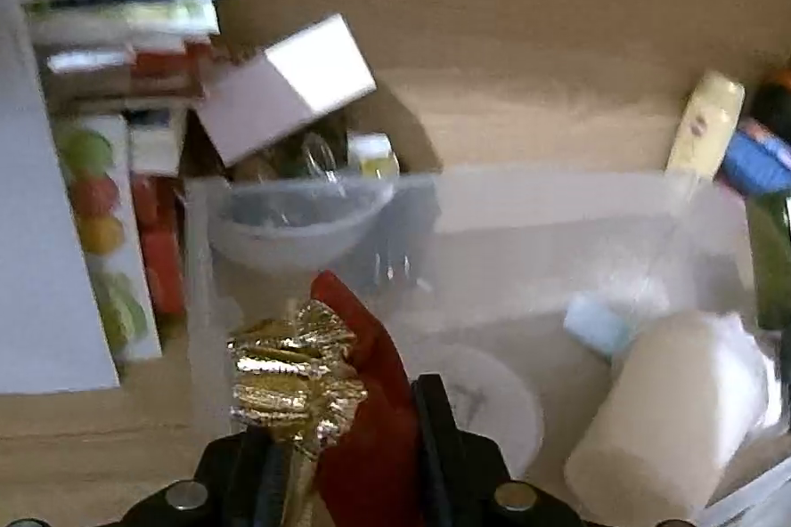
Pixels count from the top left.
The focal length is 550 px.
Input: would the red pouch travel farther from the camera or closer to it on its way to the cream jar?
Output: farther
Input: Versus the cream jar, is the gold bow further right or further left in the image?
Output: left
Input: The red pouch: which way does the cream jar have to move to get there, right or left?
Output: left
